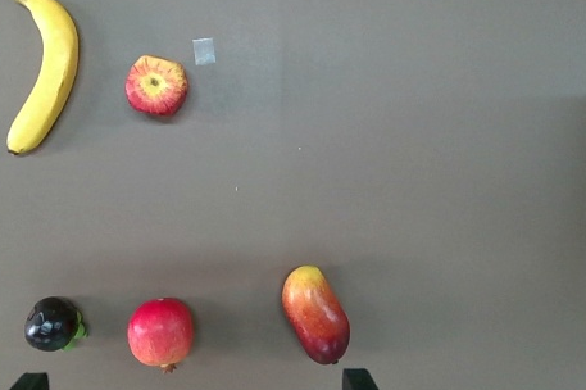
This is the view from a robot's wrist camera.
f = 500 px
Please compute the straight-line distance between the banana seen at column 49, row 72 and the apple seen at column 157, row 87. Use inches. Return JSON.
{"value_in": 5.1}

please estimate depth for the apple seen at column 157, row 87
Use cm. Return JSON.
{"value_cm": 54.1}

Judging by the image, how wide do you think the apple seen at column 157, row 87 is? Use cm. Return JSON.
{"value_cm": 6.9}

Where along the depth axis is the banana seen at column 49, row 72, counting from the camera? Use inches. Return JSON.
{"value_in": 22.2}

